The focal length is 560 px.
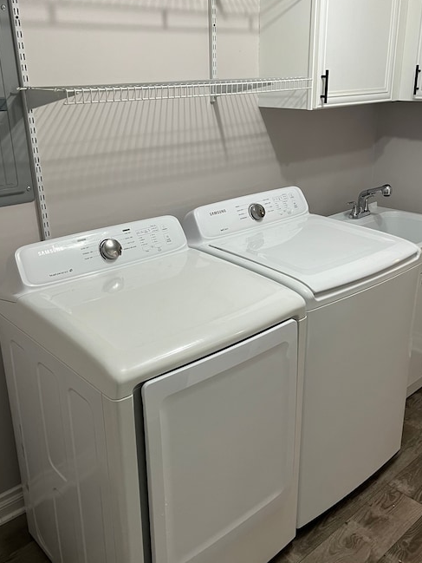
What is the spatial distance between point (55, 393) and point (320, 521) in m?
1.12

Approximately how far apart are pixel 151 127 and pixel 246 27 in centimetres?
61

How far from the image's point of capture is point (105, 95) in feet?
6.10

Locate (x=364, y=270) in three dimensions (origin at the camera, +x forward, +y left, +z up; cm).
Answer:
(178, -48, 4)

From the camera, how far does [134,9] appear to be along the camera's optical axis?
6.21 feet

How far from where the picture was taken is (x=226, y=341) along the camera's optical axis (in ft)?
4.58

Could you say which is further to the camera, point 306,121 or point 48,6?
point 306,121

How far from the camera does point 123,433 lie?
1.26 m

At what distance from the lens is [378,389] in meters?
2.02

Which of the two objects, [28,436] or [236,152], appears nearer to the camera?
[28,436]

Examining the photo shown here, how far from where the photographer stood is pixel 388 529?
6.52ft

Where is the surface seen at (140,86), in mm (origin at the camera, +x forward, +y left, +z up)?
(1665, 208, 578)

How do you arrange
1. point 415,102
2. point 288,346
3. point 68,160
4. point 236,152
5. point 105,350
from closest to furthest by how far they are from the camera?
point 105,350 < point 288,346 < point 68,160 < point 236,152 < point 415,102

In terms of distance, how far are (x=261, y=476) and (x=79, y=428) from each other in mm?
560

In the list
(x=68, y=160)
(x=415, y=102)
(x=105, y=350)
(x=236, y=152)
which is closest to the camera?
(x=105, y=350)

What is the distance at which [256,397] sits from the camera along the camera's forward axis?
5.04 ft

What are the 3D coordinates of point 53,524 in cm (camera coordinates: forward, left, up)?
(175, 49, -75)

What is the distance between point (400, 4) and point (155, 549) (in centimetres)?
232

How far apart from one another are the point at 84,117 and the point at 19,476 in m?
1.29

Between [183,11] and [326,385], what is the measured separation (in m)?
1.40

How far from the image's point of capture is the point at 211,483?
149 centimetres

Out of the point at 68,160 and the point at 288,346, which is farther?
the point at 68,160

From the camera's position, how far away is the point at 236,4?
85.7 inches
